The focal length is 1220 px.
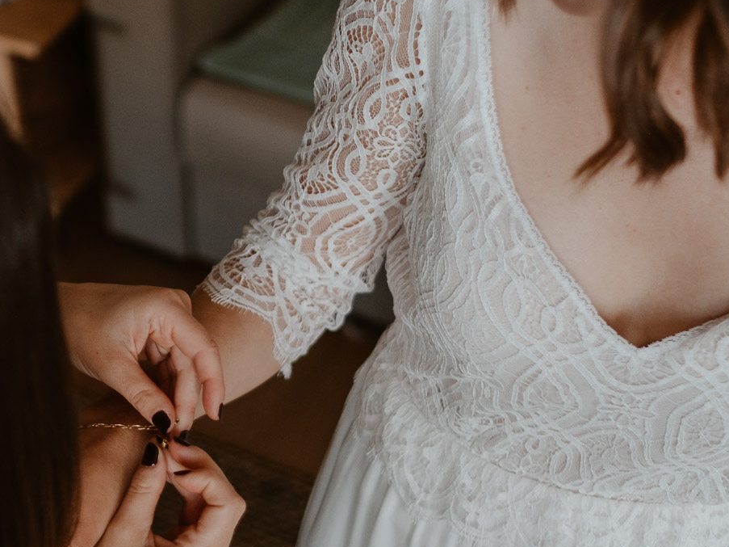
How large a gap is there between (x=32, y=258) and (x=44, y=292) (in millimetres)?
26

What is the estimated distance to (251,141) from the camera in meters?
2.29

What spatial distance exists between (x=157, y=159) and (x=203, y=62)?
23 cm

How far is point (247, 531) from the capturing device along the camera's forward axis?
212 centimetres

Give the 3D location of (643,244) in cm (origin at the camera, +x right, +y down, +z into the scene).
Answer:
(20, -2, 91)

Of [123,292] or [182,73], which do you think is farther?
[182,73]

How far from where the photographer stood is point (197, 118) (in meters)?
2.32

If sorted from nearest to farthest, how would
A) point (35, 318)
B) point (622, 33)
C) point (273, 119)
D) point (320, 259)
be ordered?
point (35, 318) → point (622, 33) → point (320, 259) → point (273, 119)

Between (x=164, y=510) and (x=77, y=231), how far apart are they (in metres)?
0.86

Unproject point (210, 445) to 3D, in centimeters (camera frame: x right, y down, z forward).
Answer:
(-29, 32, 226)

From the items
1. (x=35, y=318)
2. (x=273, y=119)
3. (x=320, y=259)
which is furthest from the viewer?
(x=273, y=119)

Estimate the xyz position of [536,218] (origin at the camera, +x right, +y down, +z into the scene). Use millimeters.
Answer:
(122, -39, 903)

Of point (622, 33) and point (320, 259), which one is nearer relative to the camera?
point (622, 33)

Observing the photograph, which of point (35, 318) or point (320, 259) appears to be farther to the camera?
point (320, 259)

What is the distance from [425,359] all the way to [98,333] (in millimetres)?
269

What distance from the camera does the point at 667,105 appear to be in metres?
0.89

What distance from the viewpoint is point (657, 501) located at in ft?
3.25

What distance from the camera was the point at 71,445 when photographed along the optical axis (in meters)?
0.68

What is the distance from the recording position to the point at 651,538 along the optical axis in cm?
99

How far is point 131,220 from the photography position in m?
2.59

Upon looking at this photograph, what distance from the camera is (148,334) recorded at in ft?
3.19

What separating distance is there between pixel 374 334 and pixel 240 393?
4.88 ft

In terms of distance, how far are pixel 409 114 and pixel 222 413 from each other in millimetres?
1622
